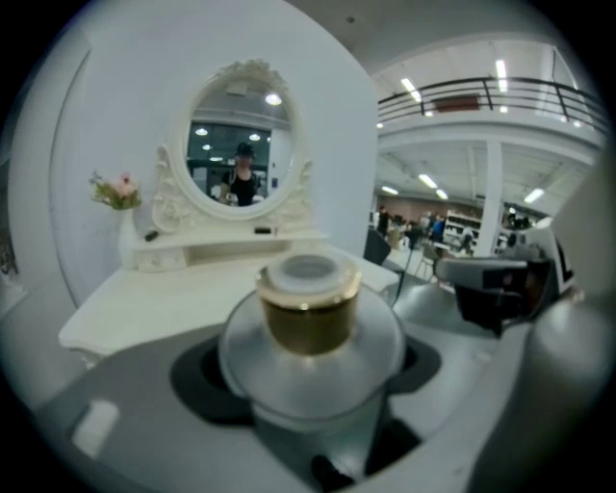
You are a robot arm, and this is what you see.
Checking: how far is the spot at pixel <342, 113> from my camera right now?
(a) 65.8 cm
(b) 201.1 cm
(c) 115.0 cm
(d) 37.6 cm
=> (a) 65.8 cm
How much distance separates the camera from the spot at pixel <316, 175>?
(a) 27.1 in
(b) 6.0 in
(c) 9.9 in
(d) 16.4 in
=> (a) 27.1 in
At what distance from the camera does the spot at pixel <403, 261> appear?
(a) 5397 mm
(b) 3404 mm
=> (b) 3404 mm
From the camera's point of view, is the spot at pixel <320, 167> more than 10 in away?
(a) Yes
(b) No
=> (a) Yes
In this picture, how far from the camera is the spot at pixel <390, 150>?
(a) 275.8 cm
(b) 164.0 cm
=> (a) 275.8 cm
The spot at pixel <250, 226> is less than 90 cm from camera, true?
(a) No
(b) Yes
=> (b) Yes
